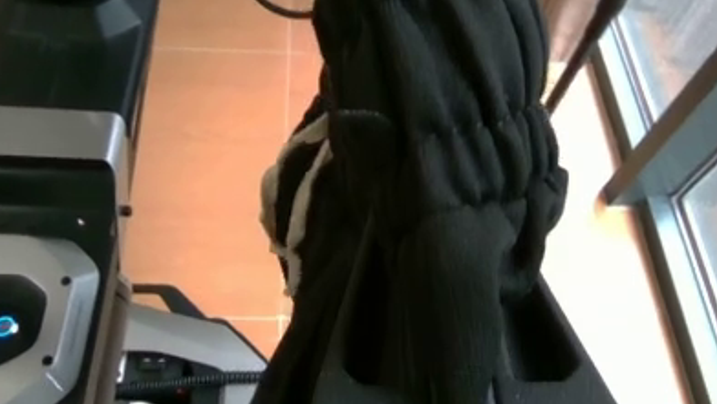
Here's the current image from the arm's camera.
Operator: Assess if point (602, 139) is at a larger distance from the camera than point (147, 315).
Robot: Yes.
Operator: Tell me the distance from the viewpoint to point (17, 397). I need it in m. Roughly is fine.
Robot: 0.4
Operator: please estimate depth for point (207, 117)
I need it in m. Roughly is fine.
Robot: 1.6
Operator: What distance is there between point (99, 180) and point (602, 139) in m? Roughly is fine.
Robot: 1.5
Operator: Depth to point (595, 154), please. I need it in m. Roughly is fine.
Robot: 1.6
Operator: the depth at point (235, 218) in m? Roughly is fine.
Robot: 1.4
